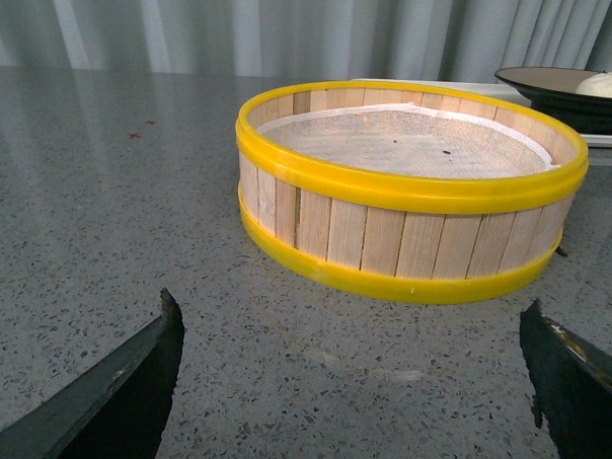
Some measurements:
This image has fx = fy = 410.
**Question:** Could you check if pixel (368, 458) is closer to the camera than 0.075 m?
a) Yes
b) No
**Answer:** b)

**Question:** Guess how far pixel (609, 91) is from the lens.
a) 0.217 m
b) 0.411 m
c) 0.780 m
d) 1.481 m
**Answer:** b)

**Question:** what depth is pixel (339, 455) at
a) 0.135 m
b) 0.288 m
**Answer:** a)

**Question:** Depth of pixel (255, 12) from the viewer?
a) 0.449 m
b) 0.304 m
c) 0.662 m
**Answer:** c)

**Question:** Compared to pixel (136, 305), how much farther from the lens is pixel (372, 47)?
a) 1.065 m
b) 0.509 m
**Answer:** b)

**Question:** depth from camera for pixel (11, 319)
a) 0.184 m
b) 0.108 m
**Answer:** a)

